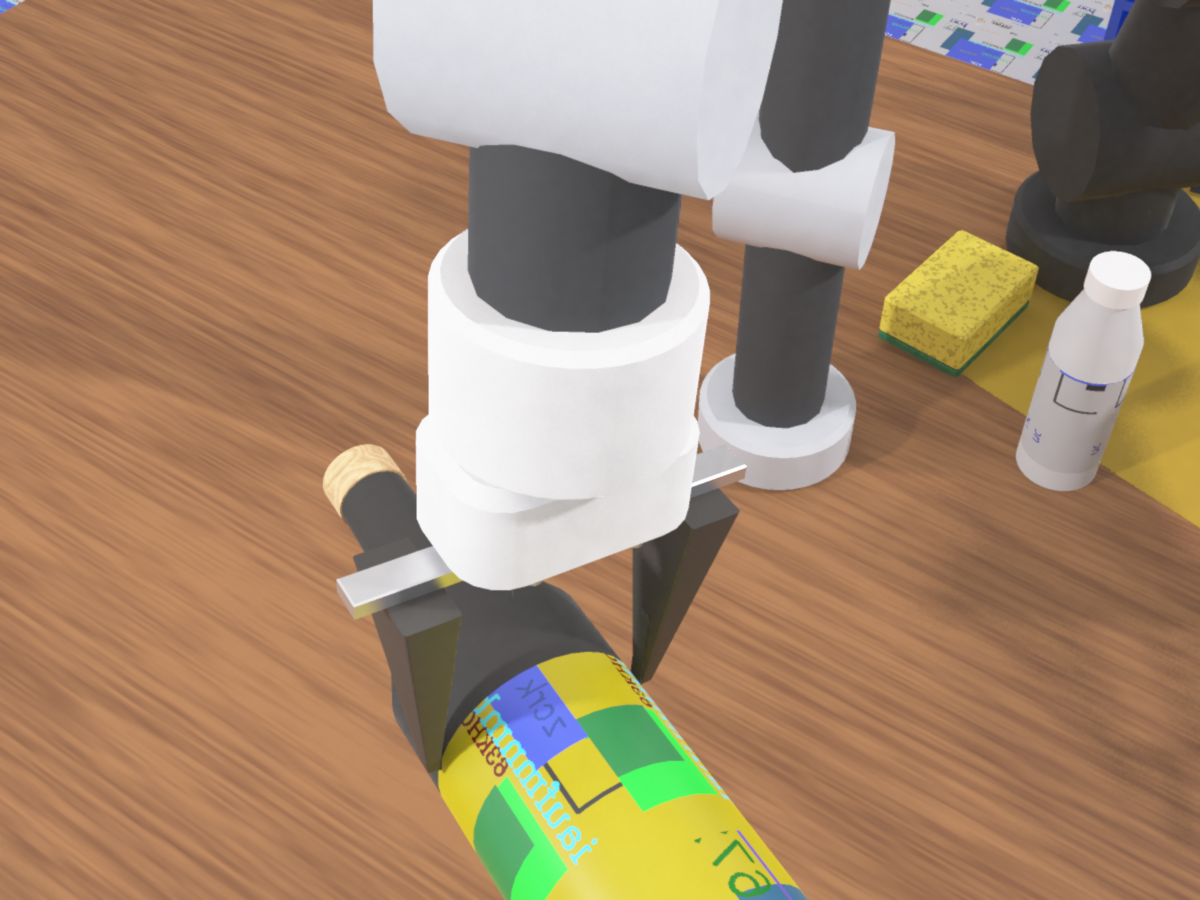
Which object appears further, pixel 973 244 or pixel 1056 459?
pixel 973 244

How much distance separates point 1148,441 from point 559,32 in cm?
65.6

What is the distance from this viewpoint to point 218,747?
0.723m

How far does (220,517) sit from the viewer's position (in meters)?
0.824

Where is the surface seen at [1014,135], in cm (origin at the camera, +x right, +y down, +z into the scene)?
(30.4, -23.0, 107.0)

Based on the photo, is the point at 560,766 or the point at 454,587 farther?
the point at 454,587

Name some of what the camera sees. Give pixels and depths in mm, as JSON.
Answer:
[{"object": "sponge", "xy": [957, 302], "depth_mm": 893}]

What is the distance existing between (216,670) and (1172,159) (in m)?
0.619

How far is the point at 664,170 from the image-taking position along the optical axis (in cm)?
31.6

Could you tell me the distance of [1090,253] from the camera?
3.029 ft

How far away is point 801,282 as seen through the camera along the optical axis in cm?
74.2

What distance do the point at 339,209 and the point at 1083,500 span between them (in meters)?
0.528

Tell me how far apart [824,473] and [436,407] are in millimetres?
479

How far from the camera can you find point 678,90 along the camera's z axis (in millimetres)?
298

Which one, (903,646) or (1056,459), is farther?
(1056,459)

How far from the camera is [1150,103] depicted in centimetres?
84.1

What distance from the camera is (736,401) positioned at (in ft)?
2.722

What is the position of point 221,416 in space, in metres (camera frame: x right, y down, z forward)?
(-0.227, -0.020, 0.878)
